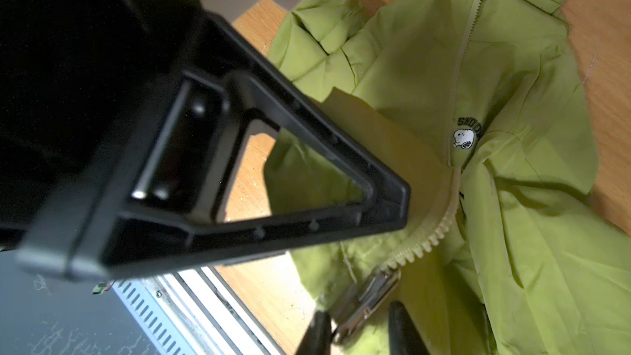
Input: what's the forward distance to the thin lime-green fabric jacket at (x=449, y=81) from the fingertips along the tool axis
Use centimeters. Round it. Answer in JSON.
Output: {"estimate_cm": 31}
Input: what's the forward distance to the small chest logo at (x=467, y=135) from the fingertips along the tool axis
Use centimeters. Round it. Answer in JSON.
Output: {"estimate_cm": 26}
Input: how much sideways and how much vertical for the gripper to target the thin lime-green fabric jacket at (x=449, y=81)
Use centimeters. Round it. Answer in JSON. Count right and down as positive.
Output: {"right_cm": 13, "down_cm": -2}
Input: can u tell if the small chest logo at (x=467, y=135) is left or right of gripper
Answer in JSON.
Output: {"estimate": "right"}
